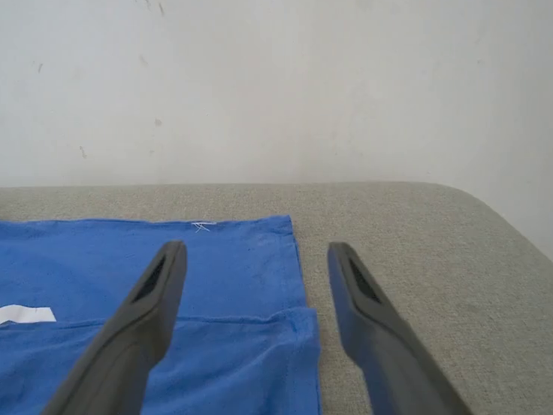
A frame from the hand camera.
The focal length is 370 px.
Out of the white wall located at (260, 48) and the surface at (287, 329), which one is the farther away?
the white wall located at (260, 48)
